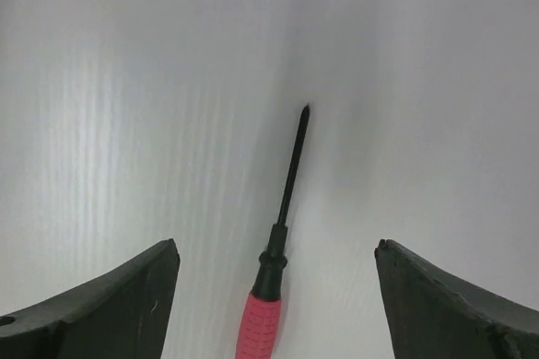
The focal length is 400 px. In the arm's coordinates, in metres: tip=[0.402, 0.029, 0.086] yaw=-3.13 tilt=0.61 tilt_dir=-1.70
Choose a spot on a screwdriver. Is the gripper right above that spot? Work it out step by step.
Screwdriver: at (257, 336)
Spot straight below the gripper: (264, 193)
Error right in the picture ≈ -0.006 m
Error up in the picture ≈ -0.080 m
Picture right, in the arm's axes = (cos(yaw), sin(yaw)) = (cos(-3.13), sin(-3.13)) = (-1.000, -0.012)
Picture up, in the arm's axes = (-sin(yaw), cos(yaw)) = (0.012, -1.000)
Move = error right × picture right + error up × picture up = -0.006 × (-1.000, -0.012) + (-0.080) × (0.012, -1.000) = (0.005, 0.080) m
Target = tip + move = (0.402, 0.029) + (0.005, 0.080) = (0.407, 0.109) m
Length of the move = √(0.005² + 0.080²) = 0.080 m
Lined up (within 0.02 m)? 0.080 ≥ 0.02, so no
